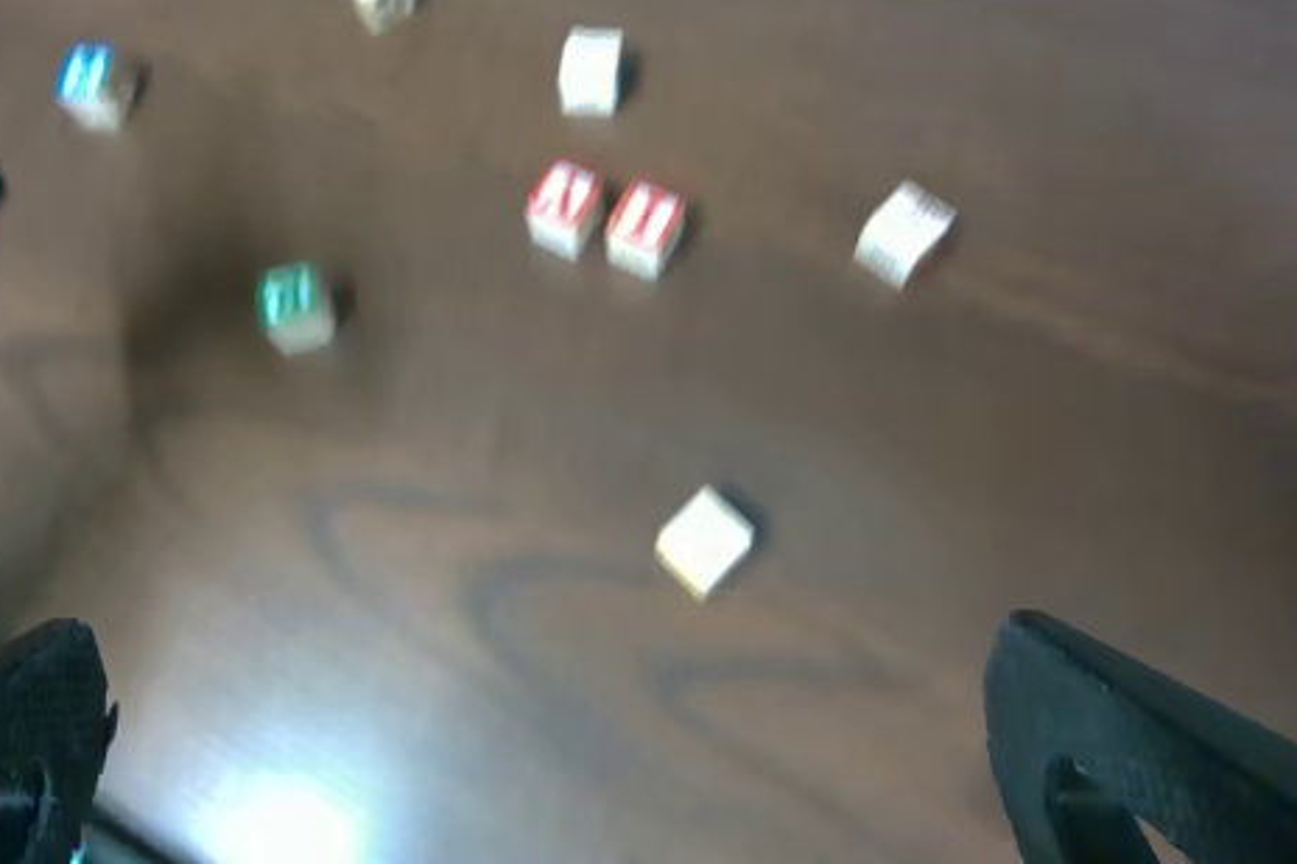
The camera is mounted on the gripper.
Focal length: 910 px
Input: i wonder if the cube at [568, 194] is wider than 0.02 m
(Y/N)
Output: Y
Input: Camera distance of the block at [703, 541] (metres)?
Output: 0.397 m
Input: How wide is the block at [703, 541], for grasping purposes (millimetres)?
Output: 39 mm
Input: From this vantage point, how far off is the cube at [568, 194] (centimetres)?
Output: 47.6 cm
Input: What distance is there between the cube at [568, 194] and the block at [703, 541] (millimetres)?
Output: 192 mm
